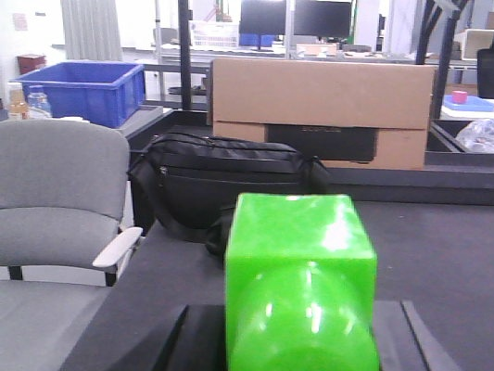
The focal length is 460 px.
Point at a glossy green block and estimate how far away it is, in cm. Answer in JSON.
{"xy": [302, 278], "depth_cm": 8.4}
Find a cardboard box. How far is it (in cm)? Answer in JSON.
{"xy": [321, 102], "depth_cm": 94.2}
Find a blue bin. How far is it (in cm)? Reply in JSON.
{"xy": [79, 89], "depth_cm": 147.9}
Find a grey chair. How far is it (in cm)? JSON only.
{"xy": [57, 195], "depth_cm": 125.6}
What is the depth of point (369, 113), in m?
0.948
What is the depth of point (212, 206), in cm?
83.2
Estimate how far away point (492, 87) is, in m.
3.015
